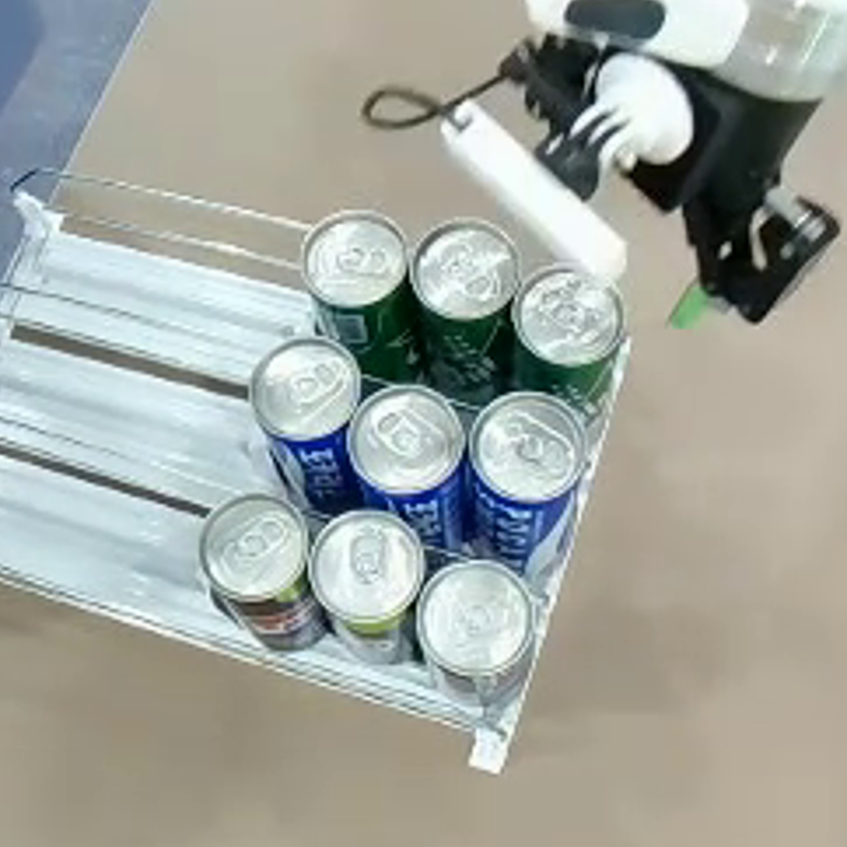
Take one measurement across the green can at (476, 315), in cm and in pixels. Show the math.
Actual size ≈ 4.0 cm
Endpoints: (421, 315), (509, 315)
Apparent size = 509 - 421 = 88 px
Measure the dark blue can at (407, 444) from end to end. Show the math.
Actual size ≈ 6.3 cm
Endpoints: (405, 386), (410, 526)
Apparent size = √((410 - 405)² + (526 - 386)²) = 140 px
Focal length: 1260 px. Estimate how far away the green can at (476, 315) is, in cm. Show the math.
Distance from the camera = focal length · actual size / apparent size = 1260 · 4.0 / 88 = 57.3 cm
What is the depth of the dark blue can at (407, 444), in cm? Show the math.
Distance from the camera = focal length · actual size / apparent size = 1260 · 6.3 / 140 = 56.7 cm
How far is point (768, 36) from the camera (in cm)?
35.4
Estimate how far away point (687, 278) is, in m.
0.70
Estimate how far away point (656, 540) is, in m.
0.66
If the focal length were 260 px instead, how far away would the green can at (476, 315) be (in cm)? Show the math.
Distance from the camera = focal length · actual size / apparent size = 260 · 4.0 / 88 = 11.8 cm
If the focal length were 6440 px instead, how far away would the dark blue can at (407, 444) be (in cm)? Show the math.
Distance from the camera = focal length · actual size / apparent size = 6440 · 6.3 / 140 = 289.8 cm
